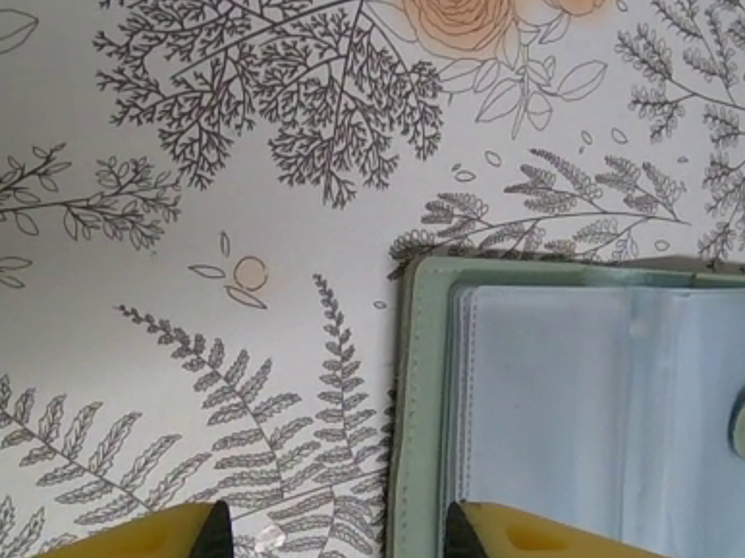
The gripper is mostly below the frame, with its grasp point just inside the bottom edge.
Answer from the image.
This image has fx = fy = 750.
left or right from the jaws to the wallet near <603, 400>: Right
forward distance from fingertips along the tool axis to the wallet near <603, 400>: 9.1 cm
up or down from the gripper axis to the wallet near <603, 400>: Down
